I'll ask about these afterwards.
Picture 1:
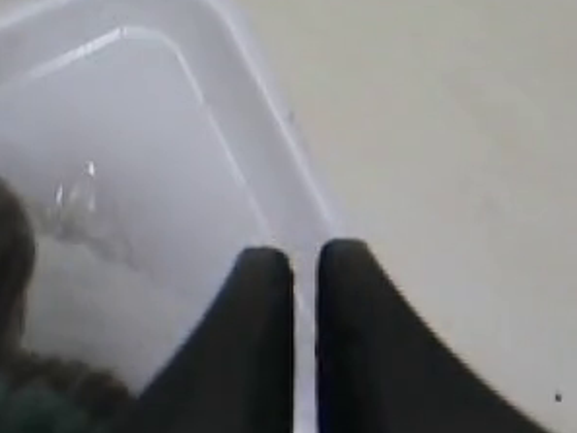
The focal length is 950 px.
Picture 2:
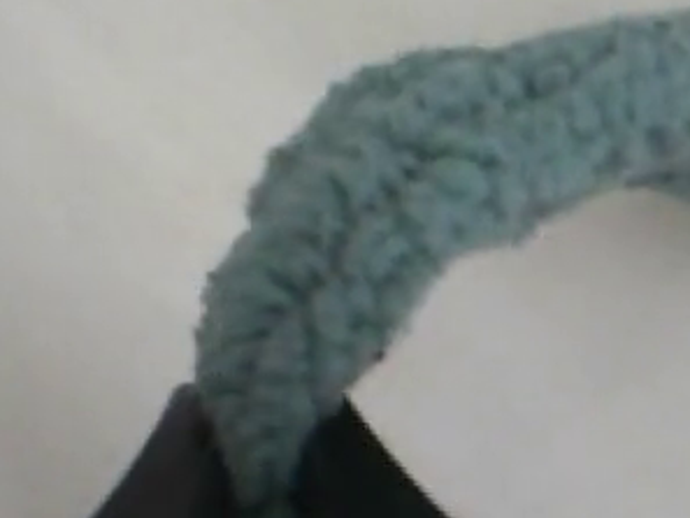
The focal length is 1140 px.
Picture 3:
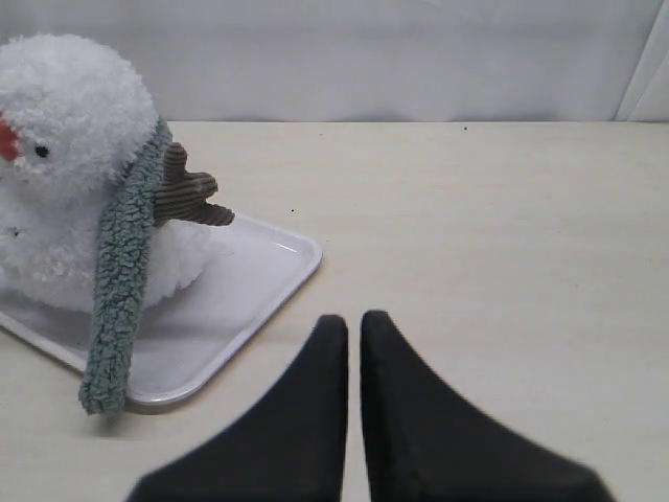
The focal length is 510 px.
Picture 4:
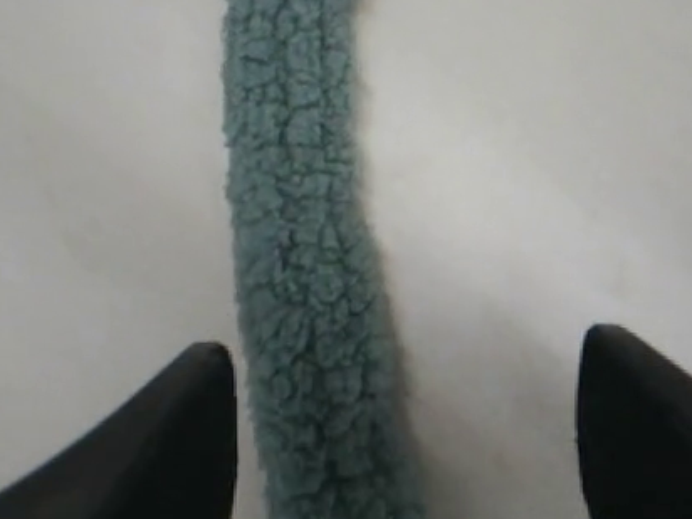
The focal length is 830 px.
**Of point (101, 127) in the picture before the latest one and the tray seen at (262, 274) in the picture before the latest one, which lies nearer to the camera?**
point (101, 127) in the picture before the latest one

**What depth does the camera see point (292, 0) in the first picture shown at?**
about 10.7 in

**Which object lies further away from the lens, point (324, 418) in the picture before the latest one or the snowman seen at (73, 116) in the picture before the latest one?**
the snowman seen at (73, 116) in the picture before the latest one

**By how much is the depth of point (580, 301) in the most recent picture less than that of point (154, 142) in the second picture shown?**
2.7 in

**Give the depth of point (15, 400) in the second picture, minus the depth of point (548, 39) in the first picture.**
-2.1 in

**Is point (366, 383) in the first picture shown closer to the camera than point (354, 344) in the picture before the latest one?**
yes

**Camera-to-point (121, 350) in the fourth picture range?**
about 7.8 in

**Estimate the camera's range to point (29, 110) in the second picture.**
about 9.8 in

